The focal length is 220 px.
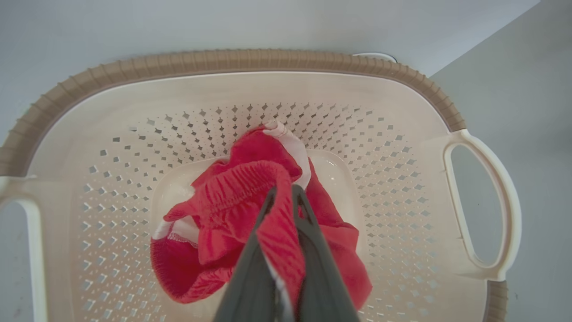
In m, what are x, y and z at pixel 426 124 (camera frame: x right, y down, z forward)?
(0.112, -0.040, 0.170)

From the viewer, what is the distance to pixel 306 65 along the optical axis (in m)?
0.174

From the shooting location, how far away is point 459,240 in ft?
0.523

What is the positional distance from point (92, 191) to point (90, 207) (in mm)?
16

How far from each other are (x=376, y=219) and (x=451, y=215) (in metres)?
0.072

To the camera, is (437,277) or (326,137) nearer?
(437,277)

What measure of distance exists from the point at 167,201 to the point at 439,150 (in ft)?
0.905

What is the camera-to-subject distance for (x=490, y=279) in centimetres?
13.9

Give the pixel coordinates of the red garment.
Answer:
(232,209)

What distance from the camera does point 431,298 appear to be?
0.562ft

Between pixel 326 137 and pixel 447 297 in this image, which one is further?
pixel 326 137

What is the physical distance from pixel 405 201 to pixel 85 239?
0.958ft

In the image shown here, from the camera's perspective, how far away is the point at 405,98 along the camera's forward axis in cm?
17.3

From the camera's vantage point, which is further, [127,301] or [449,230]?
[127,301]

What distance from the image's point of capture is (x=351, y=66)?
7.01 inches

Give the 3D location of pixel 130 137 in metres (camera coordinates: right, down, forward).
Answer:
(-0.150, -0.036, 0.206)

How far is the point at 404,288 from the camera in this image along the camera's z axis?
0.622ft

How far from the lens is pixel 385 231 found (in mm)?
216
